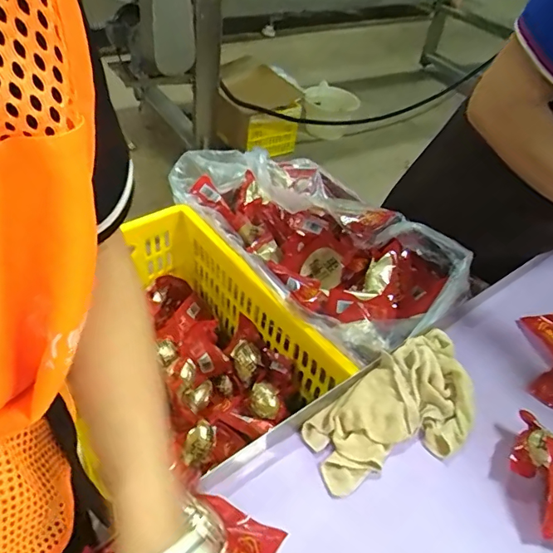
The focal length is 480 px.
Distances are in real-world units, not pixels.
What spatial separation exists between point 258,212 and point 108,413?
0.566m

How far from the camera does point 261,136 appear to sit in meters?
2.076

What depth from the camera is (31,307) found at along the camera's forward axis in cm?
24.9

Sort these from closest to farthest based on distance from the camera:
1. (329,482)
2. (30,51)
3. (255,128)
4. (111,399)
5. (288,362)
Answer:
(30,51), (111,399), (329,482), (288,362), (255,128)

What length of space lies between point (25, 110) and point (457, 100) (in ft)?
8.373

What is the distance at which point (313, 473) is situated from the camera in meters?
0.497

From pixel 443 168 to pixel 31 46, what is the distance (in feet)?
2.217

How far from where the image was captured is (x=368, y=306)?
2.199 ft

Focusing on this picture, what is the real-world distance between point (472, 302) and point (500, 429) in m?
0.184

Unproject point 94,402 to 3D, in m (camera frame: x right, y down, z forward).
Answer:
(-0.116, 0.080, 0.305)

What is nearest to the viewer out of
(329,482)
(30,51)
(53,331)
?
(30,51)

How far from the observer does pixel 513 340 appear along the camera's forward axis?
65.7cm

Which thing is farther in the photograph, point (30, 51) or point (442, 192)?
point (442, 192)

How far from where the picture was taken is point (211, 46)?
1723mm

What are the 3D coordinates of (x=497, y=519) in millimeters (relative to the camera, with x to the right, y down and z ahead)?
(225, 247, 485)

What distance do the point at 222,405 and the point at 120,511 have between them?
1.409 feet

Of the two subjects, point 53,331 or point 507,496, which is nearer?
point 53,331

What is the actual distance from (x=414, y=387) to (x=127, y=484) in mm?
364

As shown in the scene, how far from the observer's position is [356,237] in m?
0.772

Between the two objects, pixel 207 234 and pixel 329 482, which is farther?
pixel 207 234

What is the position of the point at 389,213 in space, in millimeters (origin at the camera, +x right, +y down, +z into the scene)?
(184, -102, 776)

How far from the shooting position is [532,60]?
476 millimetres

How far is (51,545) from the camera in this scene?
0.371 m
